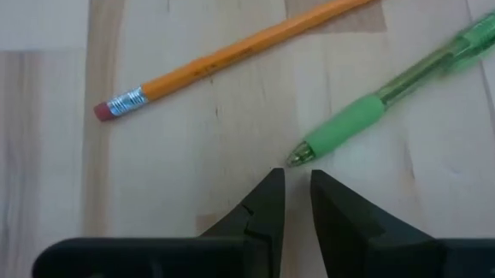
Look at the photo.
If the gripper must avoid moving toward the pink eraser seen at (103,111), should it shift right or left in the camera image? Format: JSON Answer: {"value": "right"}
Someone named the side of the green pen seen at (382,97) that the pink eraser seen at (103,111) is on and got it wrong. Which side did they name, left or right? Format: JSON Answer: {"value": "right"}
